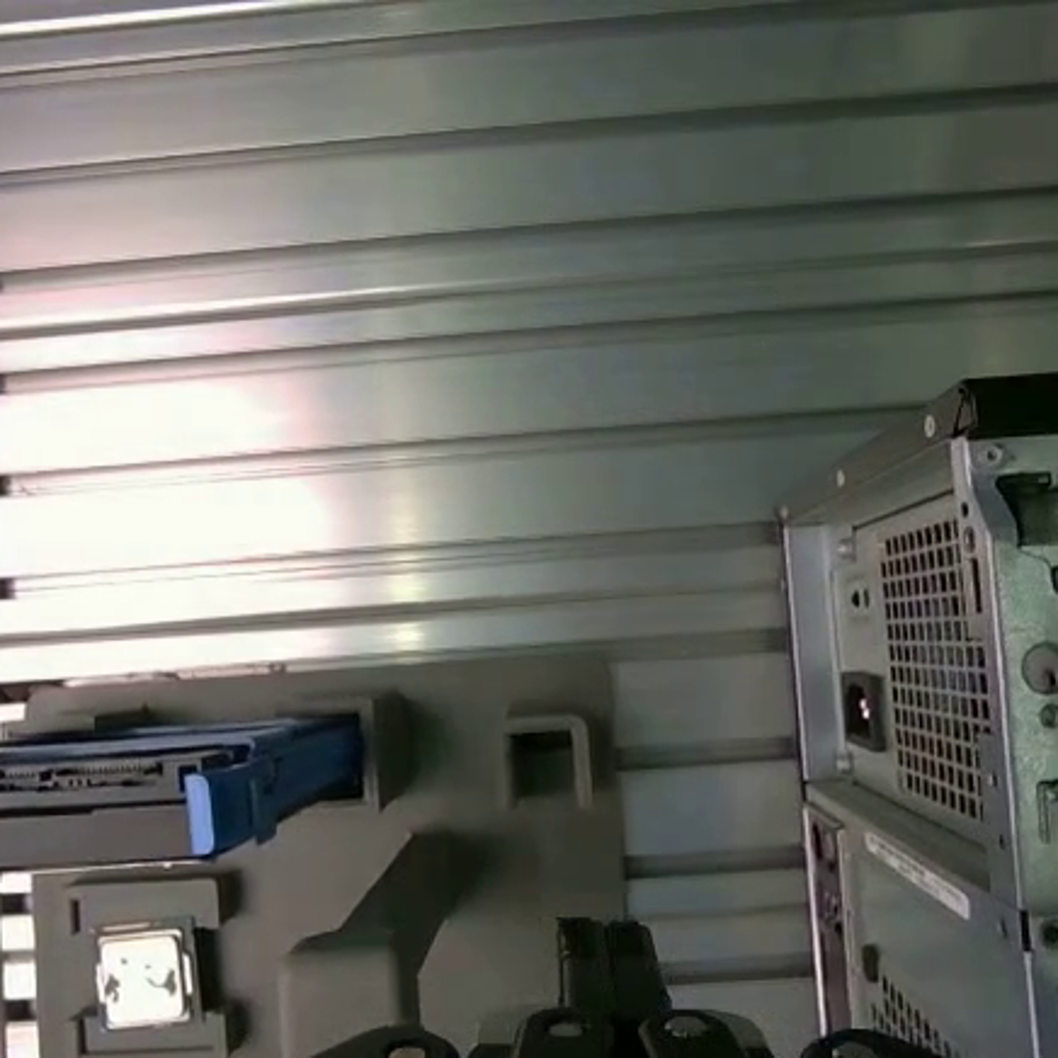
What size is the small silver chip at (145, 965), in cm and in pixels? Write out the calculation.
True span ≈ 3.4 cm
Edge pixels: (145, 930), (145, 1027)
Span in pixels = 1027 − 930 = 97 px
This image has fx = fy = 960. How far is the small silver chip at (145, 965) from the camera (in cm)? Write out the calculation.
Distance = focal length × true span / span in pixels = 960 × 3.4 / 97 = 33.6 cm
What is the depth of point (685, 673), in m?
0.355
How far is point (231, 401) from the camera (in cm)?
36.5
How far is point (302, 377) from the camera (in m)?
0.364
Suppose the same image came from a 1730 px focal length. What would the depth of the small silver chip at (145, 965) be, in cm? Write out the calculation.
Distance = focal length × true span / span in pixels = 1730 × 3.4 / 97 = 60.6 cm
